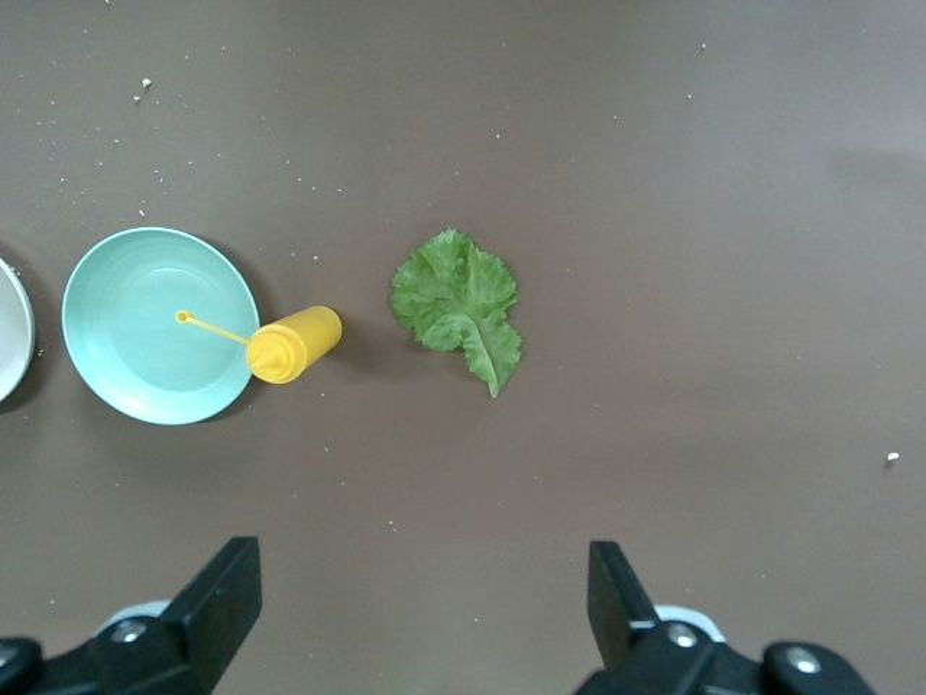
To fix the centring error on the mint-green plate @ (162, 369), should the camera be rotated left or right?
left
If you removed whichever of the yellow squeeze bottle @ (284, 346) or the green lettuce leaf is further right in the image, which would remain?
the yellow squeeze bottle
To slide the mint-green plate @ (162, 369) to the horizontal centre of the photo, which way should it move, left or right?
right
